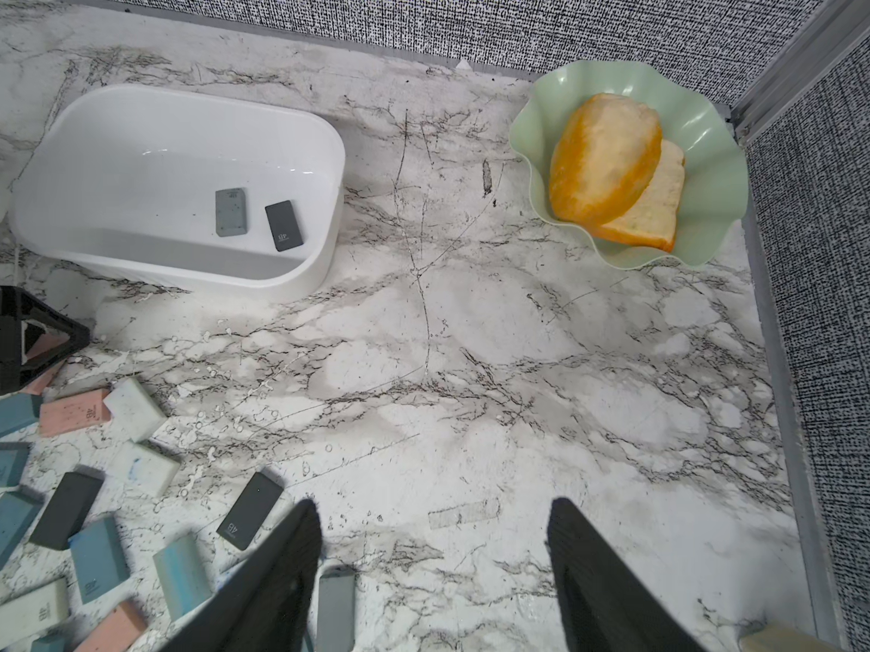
Question: how wide the pale matte rectangular eraser @ (x=137, y=413) is? (in centimetres) Answer in JSON.
Answer: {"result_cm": 4.1}

Question: which is nearer, the blue eraser @ (x=97, y=554) or the green dish @ (x=714, y=198)
Answer in JSON.
Answer: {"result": "blue eraser"}

Question: How much is the distance from the green dish @ (x=714, y=198) to the blue eraser @ (x=97, y=554)? (in centimetres) Answer in JSON.
Answer: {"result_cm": 58.3}

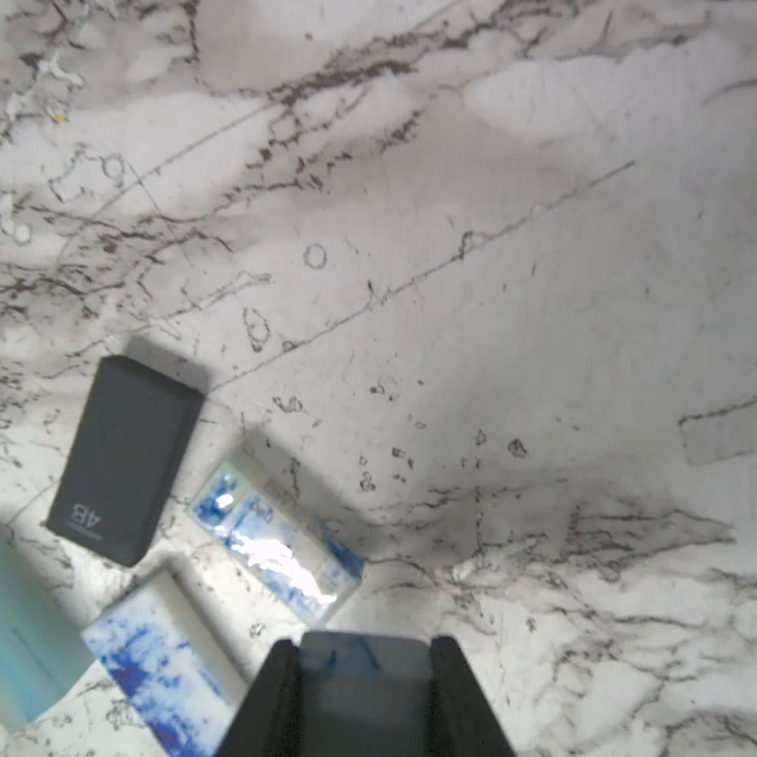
Question: how wide the black eraser @ (x=137, y=422) is? (in centimetres) Answer in JSON.
Answer: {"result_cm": 2.5}

